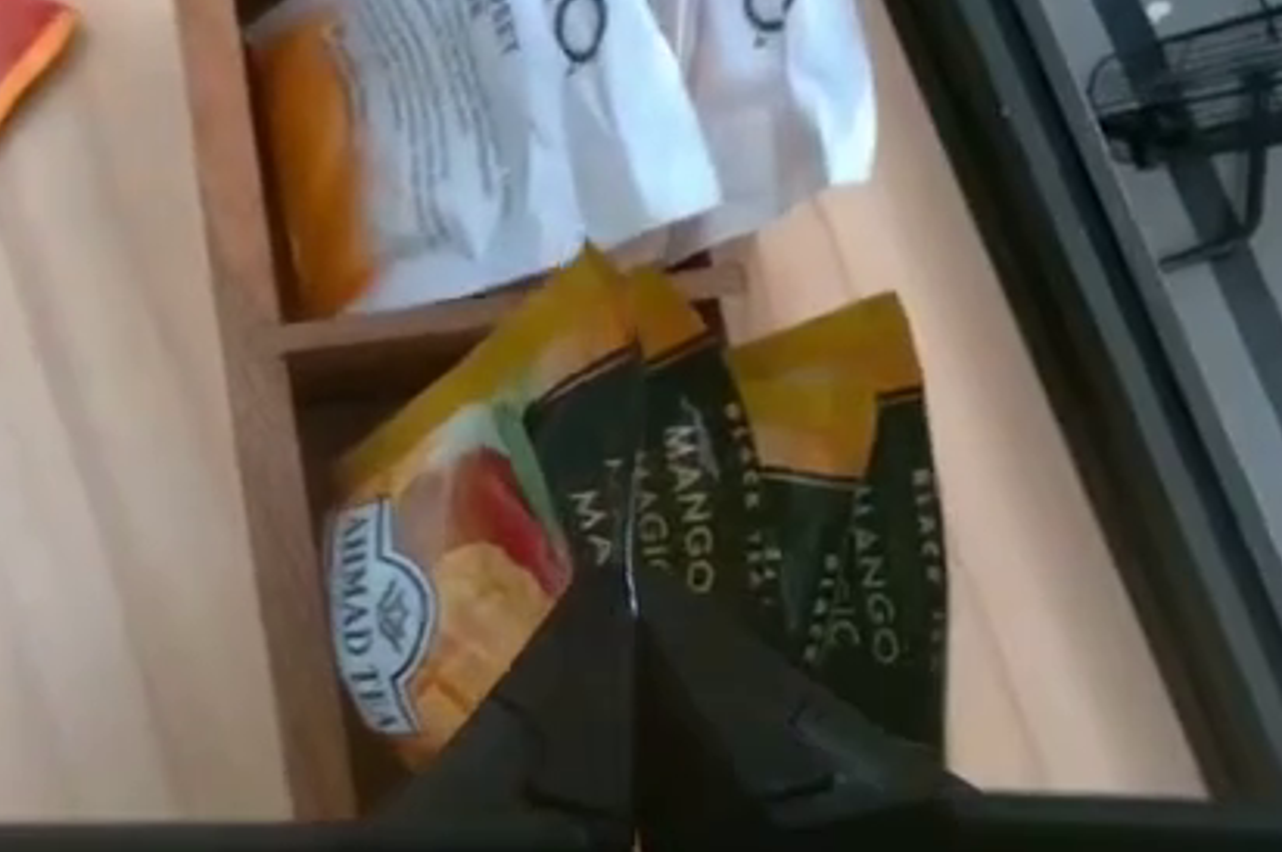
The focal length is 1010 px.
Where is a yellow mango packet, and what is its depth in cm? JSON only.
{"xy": [483, 511], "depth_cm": 12.9}
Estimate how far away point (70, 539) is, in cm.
17.0
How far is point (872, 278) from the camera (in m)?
0.210
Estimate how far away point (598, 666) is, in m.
0.080
